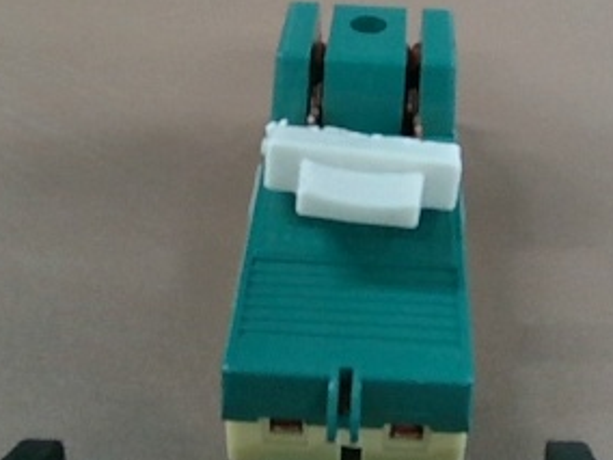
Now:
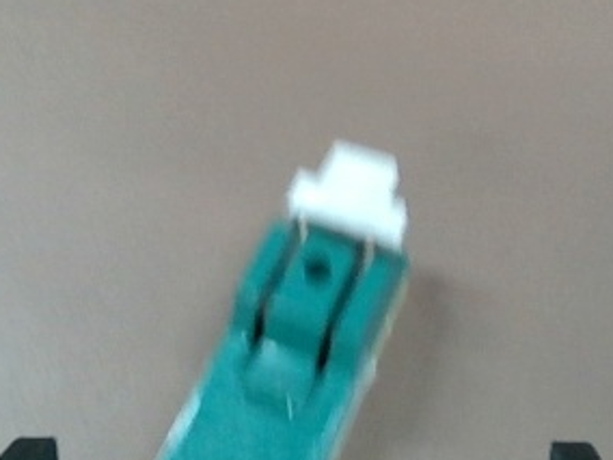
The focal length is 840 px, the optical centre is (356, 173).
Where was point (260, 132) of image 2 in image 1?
[202, 43]
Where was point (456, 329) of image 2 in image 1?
[515, 146]
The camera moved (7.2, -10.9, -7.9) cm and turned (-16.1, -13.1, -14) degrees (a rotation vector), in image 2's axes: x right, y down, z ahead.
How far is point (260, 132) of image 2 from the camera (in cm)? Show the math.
Same point in image 1: (202, 43)
Lens distortion: small
Without the rotation = (202, 43) rotated by (16.1, 13.1, 14) degrees = (459, -225)
Parallax in y = -225 - 132 = -357 px
Pixels from centre = -225 - 173 = -398 px
Depth = (focal length × move down - pixels from centre × move ahead) / parallax = (840 × (-10.9) - (-398) × (-7.9)) / (-357) = (-9156 - 3144.2) / (-357) = -12300.2 / (-357) = 34.5 cm
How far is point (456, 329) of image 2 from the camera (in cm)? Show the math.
Same point in image 1: (515, 146)
Lens distortion: small
Without the rotation = (515, 146) rotated by (16.1, 13.1, 14) degrees = (772, -38)
Parallax in y = -38 - 329 = -367 px
Pixels from centre = -38 - 173 = -211 px
Depth = (focal length × move down - pixels from centre × move ahead) / parallax = (840 × (-10.9) - (-211) × (-7.9)) / (-367) = (-9156 - 1666.9) / (-367) = -10822.9 / (-367) = 29.5 cm
